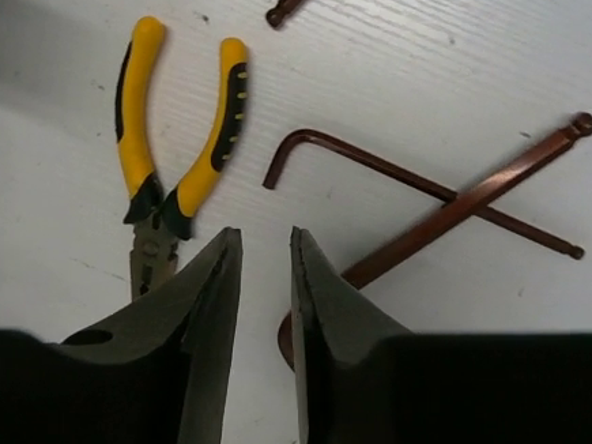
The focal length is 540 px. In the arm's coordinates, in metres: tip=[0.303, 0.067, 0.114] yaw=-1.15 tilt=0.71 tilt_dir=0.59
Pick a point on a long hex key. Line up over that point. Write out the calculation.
Long hex key: pixel (316, 138)
Where the gripper would land: (306, 175)
Offset right in the picture ~ 0.004 m
Offset up in the picture ~ 0.018 m
Picture right, in the arm's axes = (cos(yaw), sin(yaw)) = (cos(-1.15), sin(-1.15)) = (0.408, -0.913)
Picture up, in the arm's axes = (-sin(yaw), cos(yaw)) = (0.913, 0.408)
Move = offset right * picture right + offset up * picture up = 0.004 * (0.408, -0.913) + 0.018 * (0.913, 0.408) = (0.018, 0.004) m
Target = tip + move = (0.303, 0.067) + (0.018, 0.004) = (0.321, 0.071) m
Length of the move = sqrt(0.018**2 + 0.004**2) = 0.018 m
Lined up to begin with (within 0.02 m)? 0.018 < 0.02, so yes
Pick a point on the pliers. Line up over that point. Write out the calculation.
Pliers: pixel (161, 221)
Where the gripper would land: (306, 175)
Offset right in the picture ~ -0.070 m
Offset up in the picture ~ -0.024 m
Picture right, in the arm's axes = (cos(yaw), sin(yaw)) = (cos(-1.15), sin(-1.15)) = (0.408, -0.913)
Picture up, in the arm's axes = (-sin(yaw), cos(yaw)) = (0.913, 0.408)
Move = offset right * picture right + offset up * picture up = -0.070 * (0.408, -0.913) + (-0.024) * (0.913, 0.408) = (-0.050, 0.054) m
Target = tip + move = (0.303, 0.067) + (-0.050, 0.054) = (0.253, 0.121) m
Length of the move = sqrt((-0.050)**2 + 0.054**2) = 0.074 m
Lined up to begin with (within 0.02 m)? 0.074 >= 0.02, so no
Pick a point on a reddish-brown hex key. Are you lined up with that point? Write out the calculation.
Reddish-brown hex key: pixel (561, 142)
Where the gripper would land: (306, 175)
Offset right in the picture ~ 0.107 m
Offset up in the picture ~ 0.020 m
Picture right, in the arm's axes = (cos(yaw), sin(yaw)) = (cos(-1.15), sin(-1.15)) = (0.408, -0.913)
Picture up, in the arm's axes = (-sin(yaw), cos(yaw)) = (0.913, 0.408)
Move = offset right * picture right + offset up * picture up = 0.107 * (0.408, -0.913) + 0.020 * (0.913, 0.408) = (0.062, -0.090) m
Target = tip + move = (0.303, 0.067) + (0.062, -0.090) = (0.365, -0.023) m
Length of the move = sqrt(0.062**2 + (-0.090)**2) = 0.109 m
Lined up (within 0.02 m)? 0.109 >= 0.02, so no
